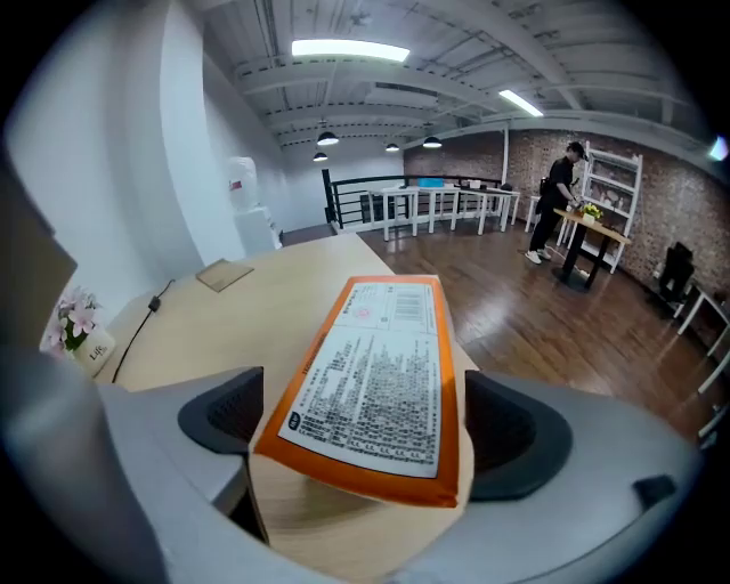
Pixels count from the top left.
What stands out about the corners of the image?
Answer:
They are dark and rounded off
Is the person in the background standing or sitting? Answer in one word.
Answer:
Standing
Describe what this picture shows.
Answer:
A wide-angle view from a gripper shows an orange package with a white printed label between its jaws over a light wood table, with a person in black at a small table across a room with a brick wall and wooden floor.
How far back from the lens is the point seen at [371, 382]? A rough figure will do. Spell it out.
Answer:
Nine centimetres
